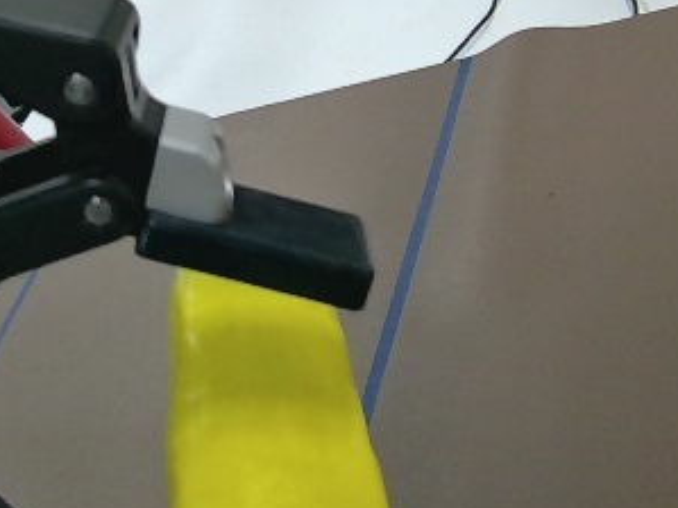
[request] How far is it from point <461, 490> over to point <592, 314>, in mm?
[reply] 119 mm
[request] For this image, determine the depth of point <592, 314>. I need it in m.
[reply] 0.590 m
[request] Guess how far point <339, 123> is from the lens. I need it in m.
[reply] 0.830 m
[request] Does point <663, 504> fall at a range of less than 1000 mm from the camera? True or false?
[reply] true
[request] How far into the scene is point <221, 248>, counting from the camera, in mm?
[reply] 166 mm
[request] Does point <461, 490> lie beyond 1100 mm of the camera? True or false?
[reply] false
